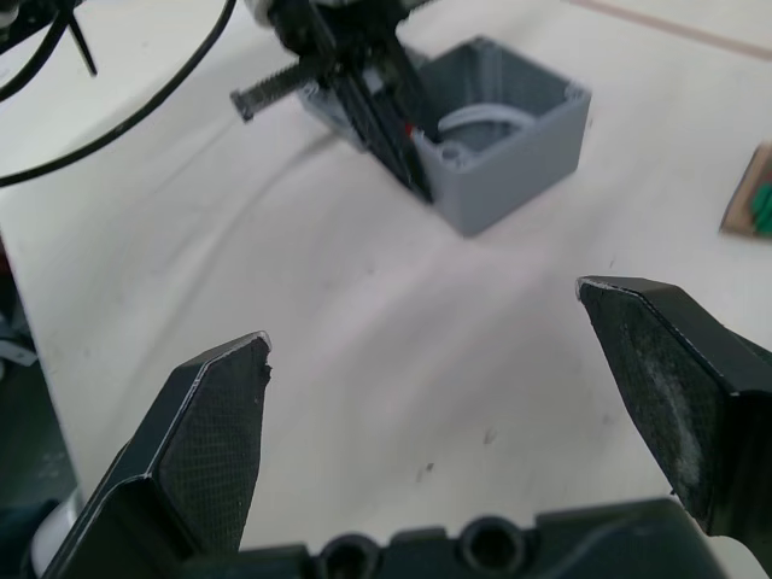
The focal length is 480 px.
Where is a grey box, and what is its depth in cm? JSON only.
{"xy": [513, 121], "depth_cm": 22.8}
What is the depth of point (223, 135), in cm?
29.6
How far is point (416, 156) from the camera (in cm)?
21.4
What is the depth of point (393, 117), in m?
0.212
